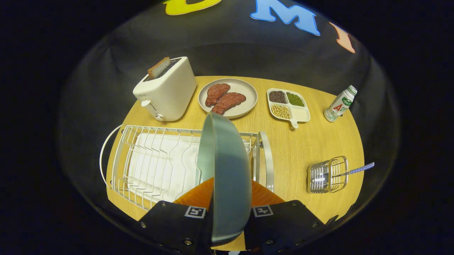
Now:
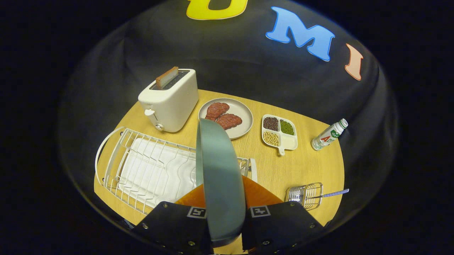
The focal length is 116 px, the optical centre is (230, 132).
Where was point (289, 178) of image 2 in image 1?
[307, 155]
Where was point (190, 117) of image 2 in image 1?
[191, 103]
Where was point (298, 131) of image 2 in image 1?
[308, 103]
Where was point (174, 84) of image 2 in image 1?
[166, 72]
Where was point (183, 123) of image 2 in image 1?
[184, 110]
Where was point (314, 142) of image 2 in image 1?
[327, 113]
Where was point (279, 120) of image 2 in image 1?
[286, 93]
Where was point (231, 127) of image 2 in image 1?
[235, 105]
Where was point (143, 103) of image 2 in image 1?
[138, 96]
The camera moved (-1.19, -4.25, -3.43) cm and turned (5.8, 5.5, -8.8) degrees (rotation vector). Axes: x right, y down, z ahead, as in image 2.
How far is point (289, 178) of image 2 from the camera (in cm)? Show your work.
Same point in image 1: (307, 155)
Lens distortion: too large to triangulate
Estimated depth: about 32.6 cm
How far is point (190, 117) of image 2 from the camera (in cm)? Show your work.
Same point in image 1: (191, 103)
Lens distortion: too large to triangulate
Estimated depth: about 42.8 cm
